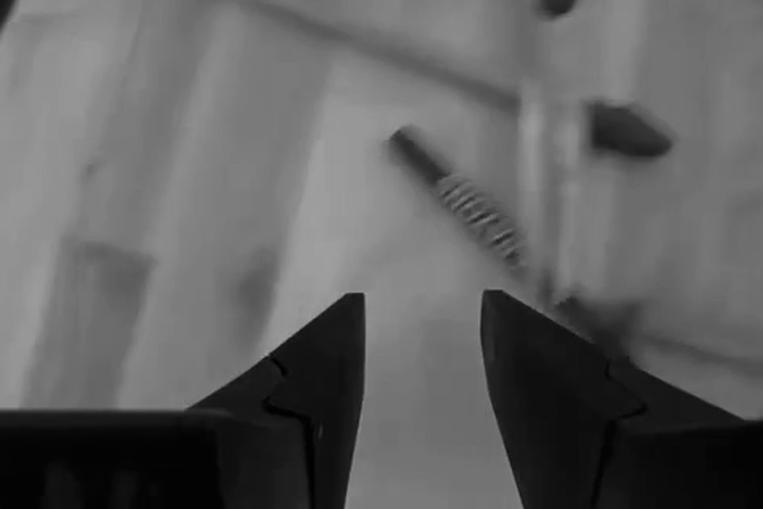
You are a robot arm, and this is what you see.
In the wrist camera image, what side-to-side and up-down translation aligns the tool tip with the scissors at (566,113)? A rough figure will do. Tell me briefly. 37 millimeters right and 38 millimeters up in the tool frame.
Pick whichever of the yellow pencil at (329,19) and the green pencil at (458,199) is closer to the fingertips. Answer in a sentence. The green pencil — that one's closer.
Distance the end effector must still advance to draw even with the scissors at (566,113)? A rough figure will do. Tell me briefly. Something like 36 millimeters.
